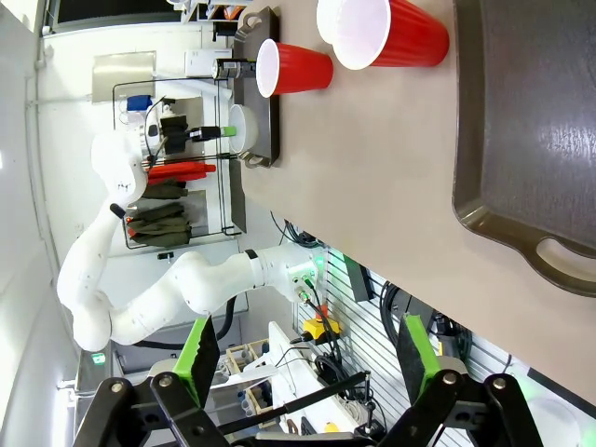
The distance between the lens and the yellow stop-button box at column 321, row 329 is 911 millimetres.
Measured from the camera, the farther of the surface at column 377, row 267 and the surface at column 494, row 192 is the surface at column 377, row 267.
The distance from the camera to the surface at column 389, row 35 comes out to 264 millimetres.
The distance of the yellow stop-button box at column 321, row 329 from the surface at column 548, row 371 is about 695 millimetres.
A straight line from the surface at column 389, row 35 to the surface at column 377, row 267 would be 337 millimetres long.
